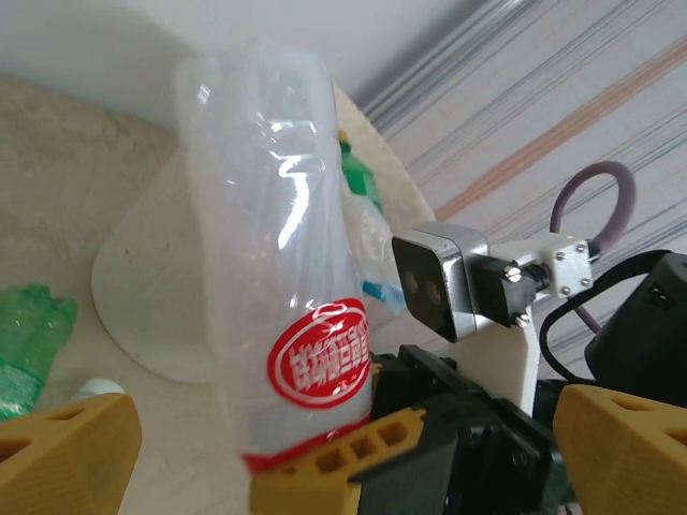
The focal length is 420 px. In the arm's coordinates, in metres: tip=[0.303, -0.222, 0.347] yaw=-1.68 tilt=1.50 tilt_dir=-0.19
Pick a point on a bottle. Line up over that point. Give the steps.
Bottle: at (37, 321)
Spot straight below the gripper: below the image
Offset right in the image ≈ -0.057 m
Offset up in the image ≈ 0.182 m
Image right, in the arm's axes = (cos(yaw), sin(yaw)) = (cos(-1.68), sin(-1.68)) = (-0.109, -0.994)
Image up, in the arm's axes = (-sin(yaw), cos(yaw)) = (0.994, -0.109)
Move = offset right × image right + offset up × image up = -0.057 × (-0.109, -0.994) + 0.182 × (0.994, -0.109) = (0.187, 0.037) m
Target = tip + move = (0.303, -0.222) + (0.187, 0.037) = (0.490, -0.185) m
Distance to move = √(0.187² + 0.037²) = 0.191 m
Lined up before the move (within 0.02 m)? 0.191 ≥ 0.02, so no
